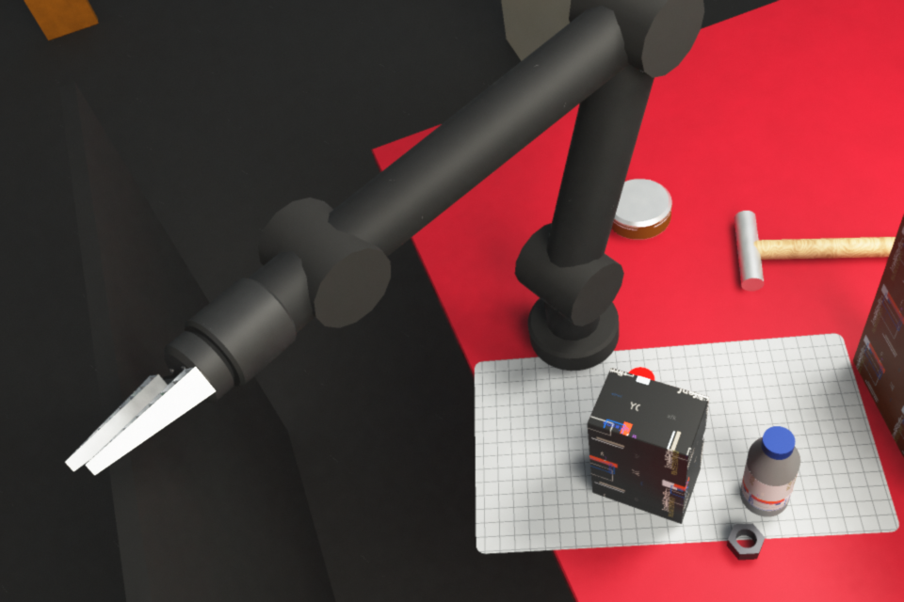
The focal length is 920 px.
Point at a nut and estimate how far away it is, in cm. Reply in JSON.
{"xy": [750, 532], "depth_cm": 95.1}
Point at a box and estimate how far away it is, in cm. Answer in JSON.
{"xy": [647, 443], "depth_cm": 87.0}
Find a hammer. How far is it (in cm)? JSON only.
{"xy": [795, 249], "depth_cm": 114.2}
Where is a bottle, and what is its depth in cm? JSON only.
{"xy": [770, 472], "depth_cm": 89.9}
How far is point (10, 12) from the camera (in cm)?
303.5
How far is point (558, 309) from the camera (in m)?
1.026
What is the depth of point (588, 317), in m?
1.037
